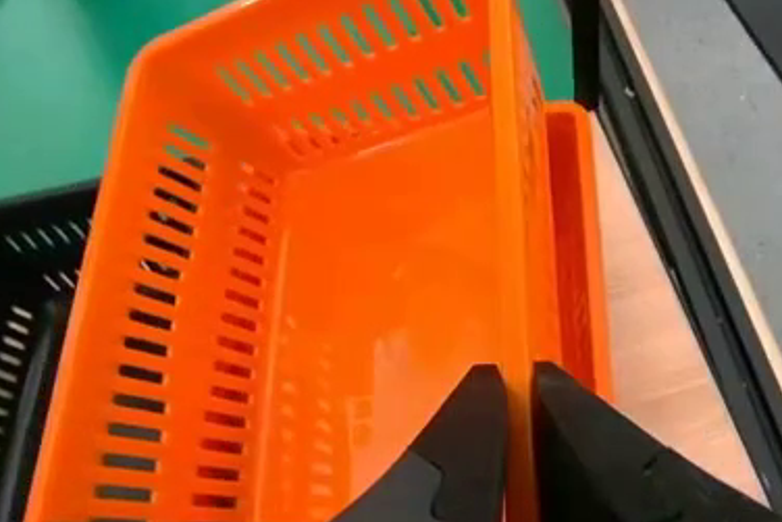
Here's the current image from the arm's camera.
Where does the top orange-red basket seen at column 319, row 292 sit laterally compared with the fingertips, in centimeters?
Left: 4.7 cm
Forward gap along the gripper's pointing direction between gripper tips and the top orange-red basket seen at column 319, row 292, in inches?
About 3.4 in
